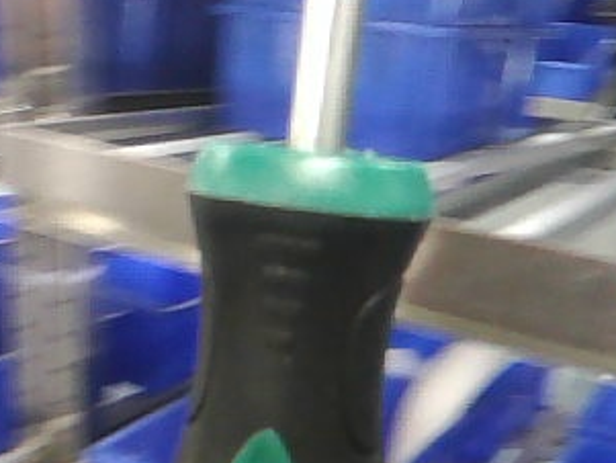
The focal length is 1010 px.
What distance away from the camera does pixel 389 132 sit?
103.1cm

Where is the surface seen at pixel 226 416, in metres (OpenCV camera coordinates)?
(-0.008, 0.019, 0.102)

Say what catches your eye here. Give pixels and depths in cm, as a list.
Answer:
- screwdriver [281, 396]: 10.2 cm

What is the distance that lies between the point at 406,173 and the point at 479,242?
74.6 cm

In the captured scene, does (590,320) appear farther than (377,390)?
Yes

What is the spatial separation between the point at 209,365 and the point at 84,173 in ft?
2.973

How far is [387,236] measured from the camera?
105 millimetres

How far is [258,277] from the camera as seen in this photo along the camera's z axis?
0.104 meters

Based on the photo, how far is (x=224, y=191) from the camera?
103mm

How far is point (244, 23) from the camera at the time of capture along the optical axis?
1.031 m

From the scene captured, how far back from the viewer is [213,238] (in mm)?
107

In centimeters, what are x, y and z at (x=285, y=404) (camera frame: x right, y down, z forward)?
(-0.2, 1.8, 10.1)

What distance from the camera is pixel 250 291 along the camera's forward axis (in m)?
0.104

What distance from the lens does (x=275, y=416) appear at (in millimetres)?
101
